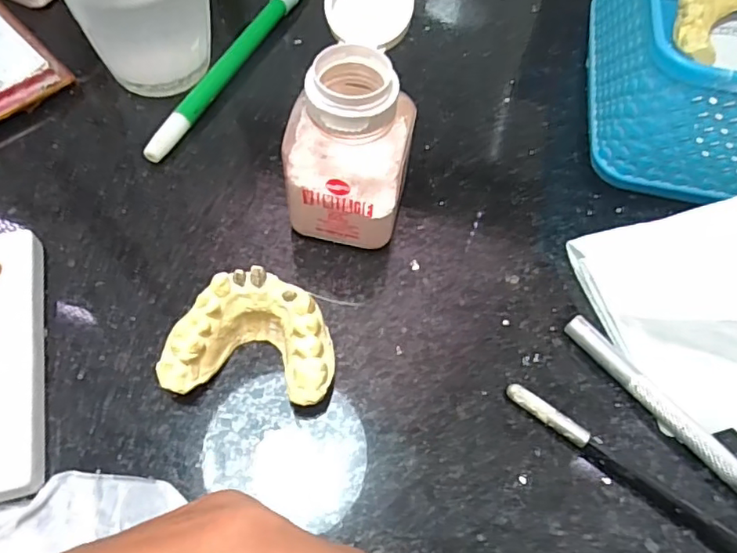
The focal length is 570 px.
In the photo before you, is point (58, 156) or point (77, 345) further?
point (58, 156)

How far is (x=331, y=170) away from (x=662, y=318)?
130 mm

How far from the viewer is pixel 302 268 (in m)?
0.22

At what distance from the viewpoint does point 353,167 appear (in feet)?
0.67

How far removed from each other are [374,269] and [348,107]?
6.9cm

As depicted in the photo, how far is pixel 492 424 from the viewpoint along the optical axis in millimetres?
191

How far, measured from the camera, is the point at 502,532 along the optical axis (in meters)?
0.17

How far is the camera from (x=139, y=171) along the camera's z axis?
0.24 meters

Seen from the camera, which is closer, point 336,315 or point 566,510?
point 566,510

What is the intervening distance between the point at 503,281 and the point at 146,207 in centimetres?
14.5

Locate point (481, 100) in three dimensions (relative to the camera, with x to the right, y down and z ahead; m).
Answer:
(0.052, -0.082, 0.266)

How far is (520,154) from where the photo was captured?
0.25 m

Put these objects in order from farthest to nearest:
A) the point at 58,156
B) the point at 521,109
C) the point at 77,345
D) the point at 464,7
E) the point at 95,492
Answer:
the point at 464,7 > the point at 521,109 > the point at 58,156 > the point at 77,345 > the point at 95,492

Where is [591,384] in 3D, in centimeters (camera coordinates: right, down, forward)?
(7.8, 3.7, 20.0)

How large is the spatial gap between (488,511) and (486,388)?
0.04 m

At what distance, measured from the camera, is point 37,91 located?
245 millimetres

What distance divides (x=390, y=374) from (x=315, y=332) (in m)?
0.03

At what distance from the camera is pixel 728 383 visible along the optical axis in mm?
193

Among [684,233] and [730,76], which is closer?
[730,76]

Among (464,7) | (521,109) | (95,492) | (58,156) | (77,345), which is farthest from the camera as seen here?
(464,7)

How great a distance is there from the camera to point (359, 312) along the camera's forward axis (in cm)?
21.0

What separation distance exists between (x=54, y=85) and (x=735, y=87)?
268 mm

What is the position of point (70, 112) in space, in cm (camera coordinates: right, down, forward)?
(-13.5, -7.4, 25.2)
